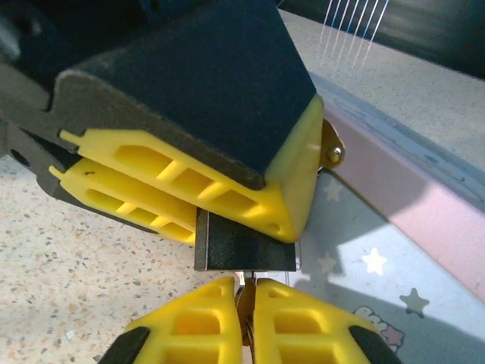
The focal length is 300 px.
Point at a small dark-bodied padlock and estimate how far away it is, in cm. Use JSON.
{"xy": [242, 249], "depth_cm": 8.2}
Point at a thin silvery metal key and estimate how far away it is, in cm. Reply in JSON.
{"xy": [245, 283], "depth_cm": 8.7}
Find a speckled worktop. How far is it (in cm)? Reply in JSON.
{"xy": [76, 288], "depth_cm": 16.1}
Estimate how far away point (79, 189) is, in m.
0.075
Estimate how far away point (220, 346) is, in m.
0.058
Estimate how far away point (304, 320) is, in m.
0.073
